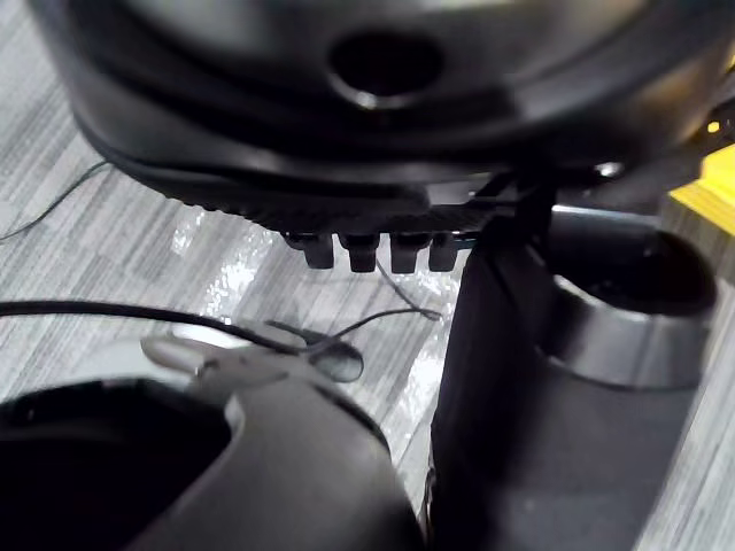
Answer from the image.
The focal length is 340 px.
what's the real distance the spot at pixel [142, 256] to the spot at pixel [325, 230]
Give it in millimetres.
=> Straight line: 707 millimetres.
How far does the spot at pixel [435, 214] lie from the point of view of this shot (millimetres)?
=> Close to 72 millimetres.
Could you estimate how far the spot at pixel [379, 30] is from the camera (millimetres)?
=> It's roughly 37 millimetres from the lens.
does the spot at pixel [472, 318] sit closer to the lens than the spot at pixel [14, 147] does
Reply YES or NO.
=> YES
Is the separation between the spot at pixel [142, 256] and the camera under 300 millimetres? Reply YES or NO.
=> NO
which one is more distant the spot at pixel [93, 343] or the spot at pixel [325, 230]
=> The spot at pixel [93, 343] is deeper.
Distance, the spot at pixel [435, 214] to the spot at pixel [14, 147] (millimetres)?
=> ~985 millimetres
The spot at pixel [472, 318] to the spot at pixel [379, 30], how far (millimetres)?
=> Estimated: 43 millimetres.
